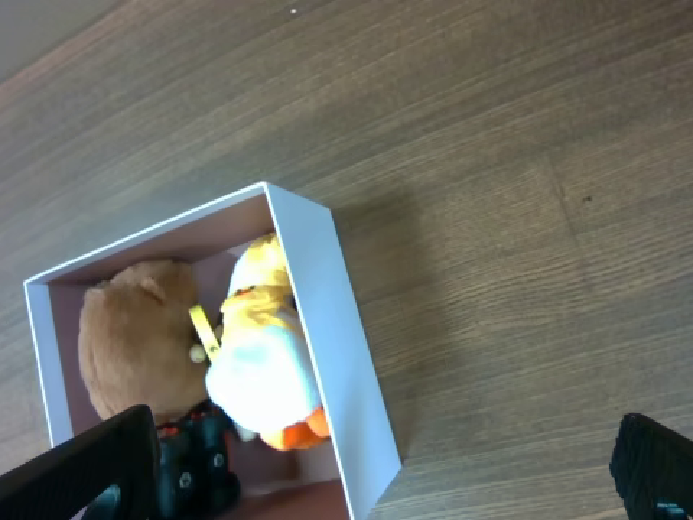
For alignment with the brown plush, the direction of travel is left.
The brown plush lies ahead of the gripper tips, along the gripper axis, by 6.5 inches.
